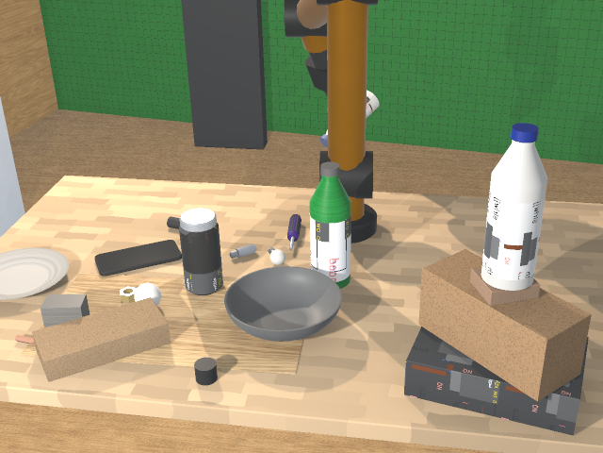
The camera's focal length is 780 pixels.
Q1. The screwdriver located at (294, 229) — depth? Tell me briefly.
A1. Looks like 1.44 m.

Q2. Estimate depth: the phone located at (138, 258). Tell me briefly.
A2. Somewhere near 1.38 m.

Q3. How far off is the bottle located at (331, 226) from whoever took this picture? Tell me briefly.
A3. Approximately 1.23 m.

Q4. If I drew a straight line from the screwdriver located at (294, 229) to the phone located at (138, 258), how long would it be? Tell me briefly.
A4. approx 0.29 m

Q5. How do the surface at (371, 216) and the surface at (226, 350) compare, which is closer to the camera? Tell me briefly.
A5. The closer one is the surface at (226, 350).

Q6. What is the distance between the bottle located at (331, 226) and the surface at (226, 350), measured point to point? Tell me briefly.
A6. That's roughly 0.26 m.

